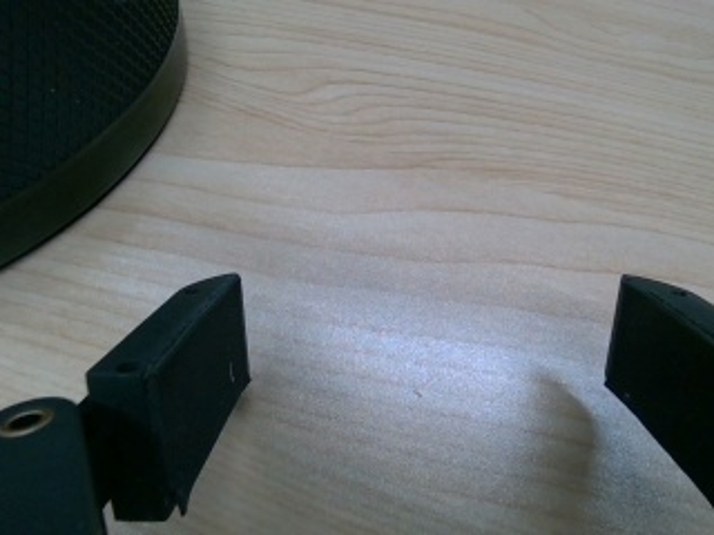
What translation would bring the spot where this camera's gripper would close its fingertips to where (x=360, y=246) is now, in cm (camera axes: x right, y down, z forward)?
(-1.4, -1.2, 1.5)

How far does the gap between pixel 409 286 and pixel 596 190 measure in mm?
66

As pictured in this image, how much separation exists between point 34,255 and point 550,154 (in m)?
0.144

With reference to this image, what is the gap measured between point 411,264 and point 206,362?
0.063 m

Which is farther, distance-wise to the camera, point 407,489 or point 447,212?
point 447,212

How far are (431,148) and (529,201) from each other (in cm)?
3.3

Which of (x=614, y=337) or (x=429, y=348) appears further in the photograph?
(x=429, y=348)

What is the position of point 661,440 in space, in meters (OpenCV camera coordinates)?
(0.050, 0.028, 0.076)

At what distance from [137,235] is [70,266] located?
17 mm

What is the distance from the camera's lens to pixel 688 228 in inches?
5.17

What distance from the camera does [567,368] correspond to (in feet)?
0.357

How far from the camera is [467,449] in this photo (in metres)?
0.099

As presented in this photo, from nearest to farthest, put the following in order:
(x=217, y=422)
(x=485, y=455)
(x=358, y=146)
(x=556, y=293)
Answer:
1. (x=217, y=422)
2. (x=485, y=455)
3. (x=556, y=293)
4. (x=358, y=146)

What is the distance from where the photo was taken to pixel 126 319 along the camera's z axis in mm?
114

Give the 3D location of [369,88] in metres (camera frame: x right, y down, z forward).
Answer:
(0.004, -0.059, 0.160)

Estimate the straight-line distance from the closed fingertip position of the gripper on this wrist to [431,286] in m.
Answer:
0.009

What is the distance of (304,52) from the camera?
0.169 metres

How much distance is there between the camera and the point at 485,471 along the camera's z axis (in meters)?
0.097

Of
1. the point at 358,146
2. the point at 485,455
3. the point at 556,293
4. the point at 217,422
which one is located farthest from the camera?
the point at 358,146

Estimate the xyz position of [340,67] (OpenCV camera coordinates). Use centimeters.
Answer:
(-0.5, -6.8, 16.5)

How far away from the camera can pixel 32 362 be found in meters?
0.109

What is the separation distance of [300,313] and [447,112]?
0.275ft

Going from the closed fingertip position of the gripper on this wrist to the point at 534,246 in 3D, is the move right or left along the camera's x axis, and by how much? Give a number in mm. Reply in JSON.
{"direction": "right", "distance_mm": 32}

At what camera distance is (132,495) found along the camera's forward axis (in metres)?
0.065

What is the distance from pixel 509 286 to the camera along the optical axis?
121 mm

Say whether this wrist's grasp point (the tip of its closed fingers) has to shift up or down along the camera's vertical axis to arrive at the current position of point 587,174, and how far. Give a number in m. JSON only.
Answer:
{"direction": "up", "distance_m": 0.034}

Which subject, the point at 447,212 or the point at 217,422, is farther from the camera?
the point at 447,212
